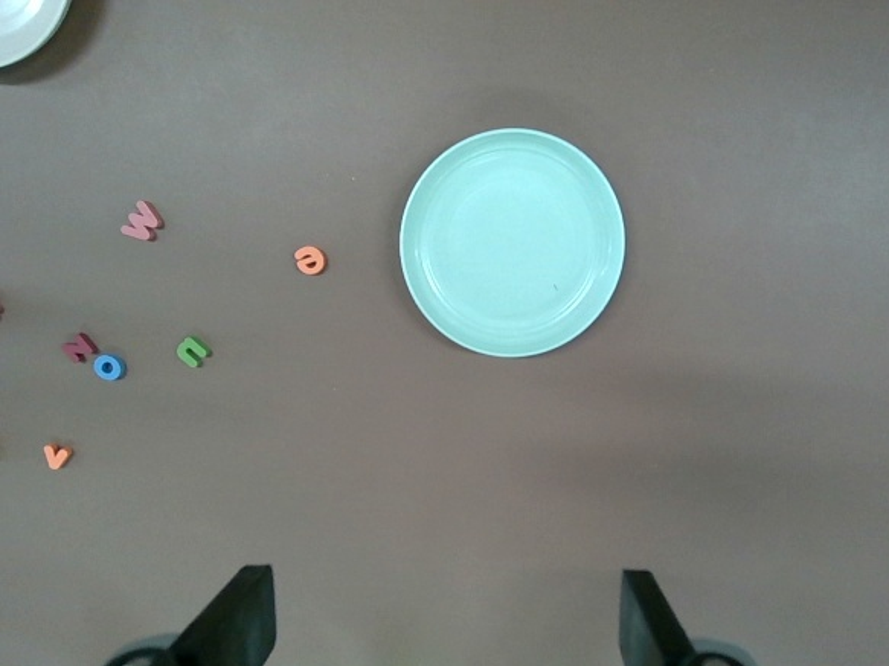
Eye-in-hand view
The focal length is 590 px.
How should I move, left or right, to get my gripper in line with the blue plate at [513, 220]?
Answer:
Right, I think.
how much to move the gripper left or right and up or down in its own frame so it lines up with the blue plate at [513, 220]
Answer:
You'd move 3.4 cm right and 14.9 cm up.
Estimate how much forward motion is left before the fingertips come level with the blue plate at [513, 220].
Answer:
38.8 cm or so.
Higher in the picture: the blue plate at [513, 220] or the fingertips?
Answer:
The blue plate at [513, 220] is higher in the picture.
